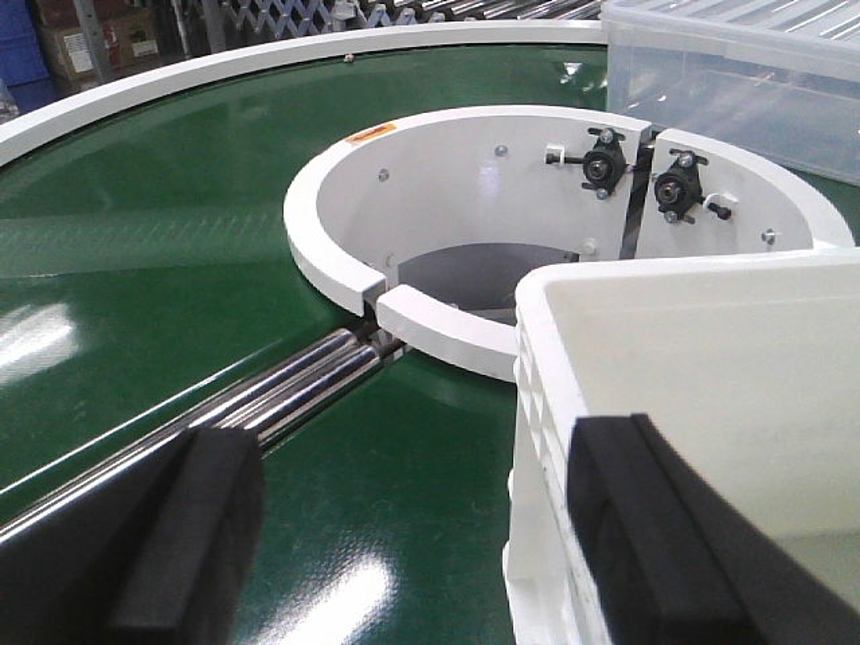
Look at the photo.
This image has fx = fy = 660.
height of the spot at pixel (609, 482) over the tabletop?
Its height is 0.330 m.
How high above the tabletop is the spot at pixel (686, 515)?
Its height is 0.333 m.
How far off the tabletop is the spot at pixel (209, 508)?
Its height is 0.329 m.
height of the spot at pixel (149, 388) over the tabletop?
It's 0.000 m up.
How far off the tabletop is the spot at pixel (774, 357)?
Its height is 0.165 m.
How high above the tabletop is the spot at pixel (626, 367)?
Its height is 0.164 m.
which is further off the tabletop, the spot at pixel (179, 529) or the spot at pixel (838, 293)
The spot at pixel (179, 529) is higher.
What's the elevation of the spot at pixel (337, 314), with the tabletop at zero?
Its height is 0.000 m.
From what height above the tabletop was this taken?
The camera is at 0.410 m.
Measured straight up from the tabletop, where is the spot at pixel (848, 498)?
Its height is 0.041 m.
